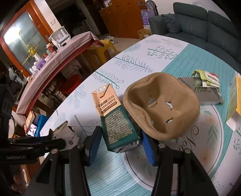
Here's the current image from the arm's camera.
Operator: Assess if the milk carton at (x=116, y=118) is at a larger distance from the camera than the pulp tray at (x=162, y=105). Reply YES or NO.
Robot: NO
Operator: Tell me the distance from the viewpoint to point (x=111, y=113). Answer in centimeters. Use a full sentence.
Robot: Point (x=111, y=113) lies at roughly 12.5 cm from the camera.
Operator: What's the depth to point (x=151, y=72)? Answer in centimeters. Use a full sentence.
Robot: Seen from the camera, point (x=151, y=72) lies at a depth of 21.2 cm.
